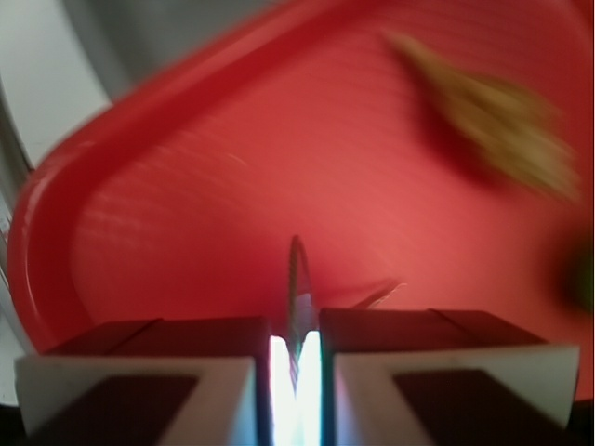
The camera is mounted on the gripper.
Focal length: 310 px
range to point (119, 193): 13.0 centimetres.
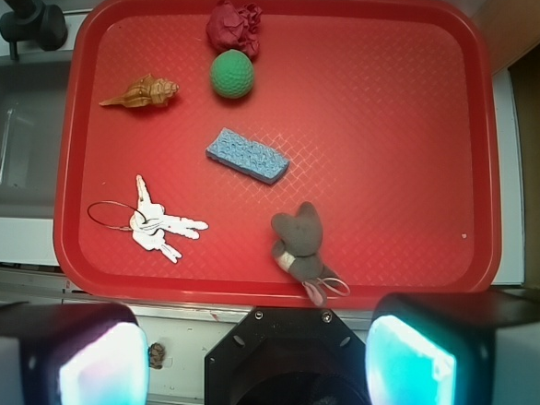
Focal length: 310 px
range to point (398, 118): 30.0 centimetres.
